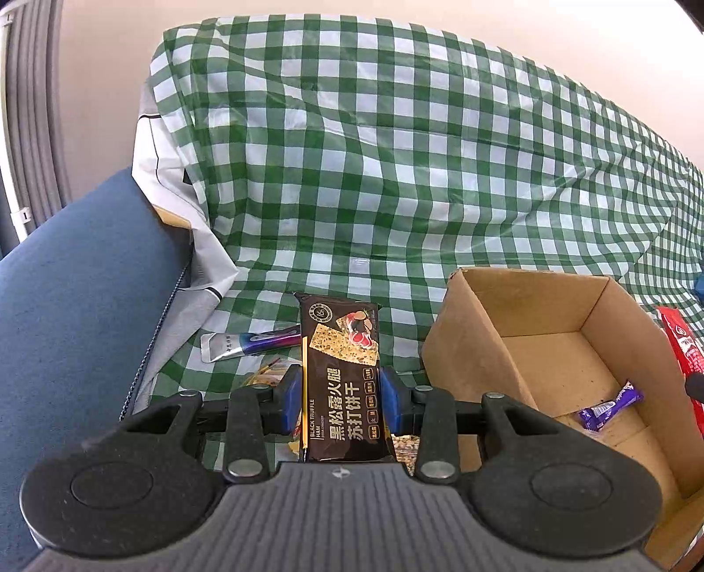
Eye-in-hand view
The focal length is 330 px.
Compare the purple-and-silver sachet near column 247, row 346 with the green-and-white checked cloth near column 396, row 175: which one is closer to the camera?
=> Pretty sure it's the purple-and-silver sachet.
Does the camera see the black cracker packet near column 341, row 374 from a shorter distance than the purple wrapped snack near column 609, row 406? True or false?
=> true
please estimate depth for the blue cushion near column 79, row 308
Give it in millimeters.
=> About 206mm from the camera.
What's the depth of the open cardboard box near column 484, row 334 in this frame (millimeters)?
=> The depth is 258mm.
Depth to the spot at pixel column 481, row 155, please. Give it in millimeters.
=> 509mm.
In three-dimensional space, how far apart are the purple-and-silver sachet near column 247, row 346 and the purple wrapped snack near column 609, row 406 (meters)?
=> About 0.441m, straight-line.
